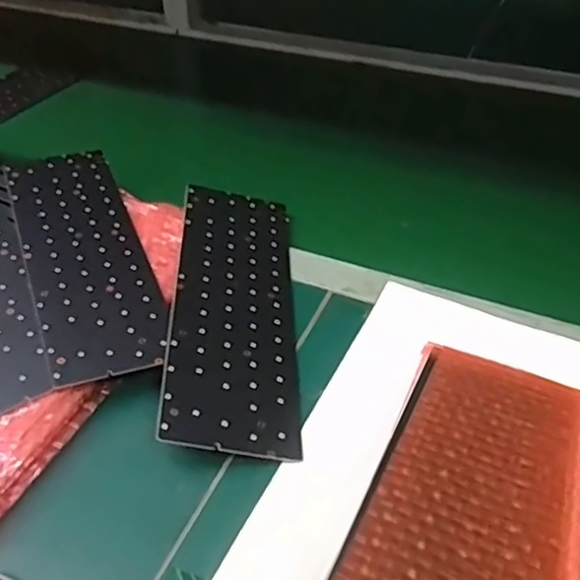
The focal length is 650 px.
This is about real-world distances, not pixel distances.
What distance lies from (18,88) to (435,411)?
2.294ft

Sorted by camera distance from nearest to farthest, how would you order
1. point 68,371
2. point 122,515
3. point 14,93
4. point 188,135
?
point 122,515, point 68,371, point 14,93, point 188,135

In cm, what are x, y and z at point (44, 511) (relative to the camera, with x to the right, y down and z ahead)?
(-14.9, 13.5, 37.6)

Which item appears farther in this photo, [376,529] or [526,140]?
[526,140]

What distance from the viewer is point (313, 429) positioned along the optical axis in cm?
42.2

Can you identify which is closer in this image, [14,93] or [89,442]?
[89,442]

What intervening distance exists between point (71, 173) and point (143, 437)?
286mm

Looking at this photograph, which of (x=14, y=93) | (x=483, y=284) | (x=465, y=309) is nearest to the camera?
(x=465, y=309)

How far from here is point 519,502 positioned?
335 mm

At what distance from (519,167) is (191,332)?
0.628 meters

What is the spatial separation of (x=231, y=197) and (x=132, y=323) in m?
0.184

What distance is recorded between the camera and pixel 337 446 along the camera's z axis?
0.416 meters

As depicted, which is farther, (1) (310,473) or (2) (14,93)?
(2) (14,93)

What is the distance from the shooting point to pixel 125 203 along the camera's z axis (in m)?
0.568

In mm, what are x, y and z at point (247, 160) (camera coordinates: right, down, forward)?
(-61, -181, 923)

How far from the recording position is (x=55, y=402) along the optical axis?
0.410 metres

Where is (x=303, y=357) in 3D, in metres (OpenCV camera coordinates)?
(0.010, 0.050, 0.469)

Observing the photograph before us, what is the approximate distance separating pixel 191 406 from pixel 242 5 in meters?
1.381

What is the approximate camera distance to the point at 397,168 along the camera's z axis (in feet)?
3.128

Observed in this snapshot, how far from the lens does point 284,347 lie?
473 mm

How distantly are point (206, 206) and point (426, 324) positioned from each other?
8.59 inches

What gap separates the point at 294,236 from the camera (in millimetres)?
986

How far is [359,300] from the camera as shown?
1.699 ft
